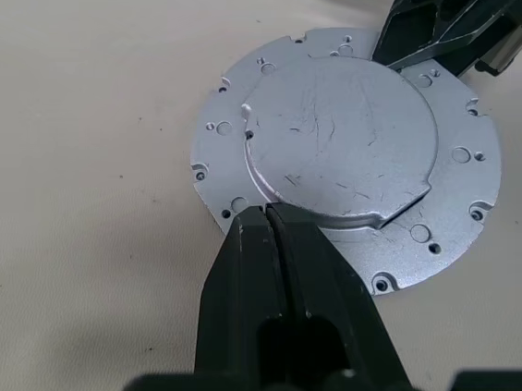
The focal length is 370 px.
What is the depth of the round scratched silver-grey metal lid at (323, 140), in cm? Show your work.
Physical span ≈ 9.8 cm
Edge pixels: (212, 94), (489, 210)
Apparent span = √((489 − 212)² + (210 − 94)²) = 300 px
Distance = focal length × physical span / apparent span = 370 × 9.8 / 300 = 12.1 cm
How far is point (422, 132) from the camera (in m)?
0.12
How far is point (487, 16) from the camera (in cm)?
12.1
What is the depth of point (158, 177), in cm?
14.4
